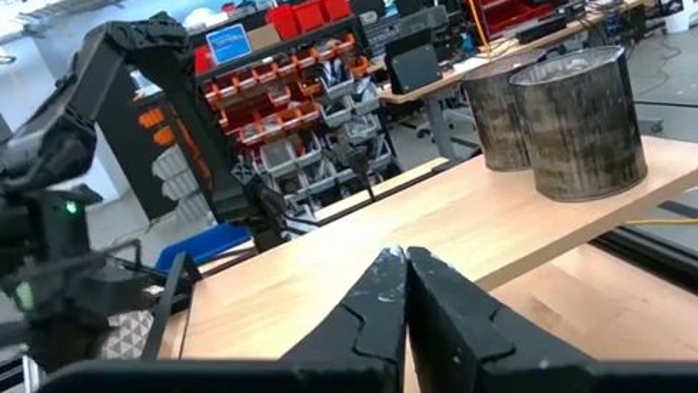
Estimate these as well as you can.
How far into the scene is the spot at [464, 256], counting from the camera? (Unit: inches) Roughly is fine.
12 in
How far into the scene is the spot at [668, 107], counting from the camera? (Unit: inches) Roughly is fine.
112 in
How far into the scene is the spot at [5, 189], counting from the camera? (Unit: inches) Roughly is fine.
16 in
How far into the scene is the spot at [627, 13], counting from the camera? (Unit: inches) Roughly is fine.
106 in
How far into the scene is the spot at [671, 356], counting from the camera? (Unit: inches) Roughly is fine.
14 in
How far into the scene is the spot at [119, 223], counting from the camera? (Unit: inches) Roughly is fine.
176 in
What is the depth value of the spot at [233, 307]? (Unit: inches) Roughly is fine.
14 in
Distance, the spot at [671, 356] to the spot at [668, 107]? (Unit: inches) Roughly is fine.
124 in
